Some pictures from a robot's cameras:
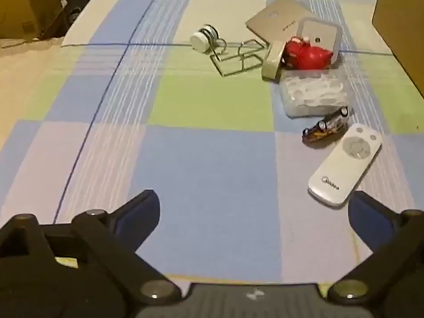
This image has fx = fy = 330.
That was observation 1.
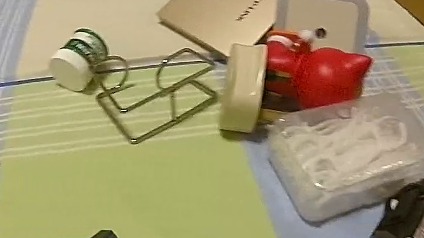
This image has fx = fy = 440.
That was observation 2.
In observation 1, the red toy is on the right.
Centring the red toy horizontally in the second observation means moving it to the left.
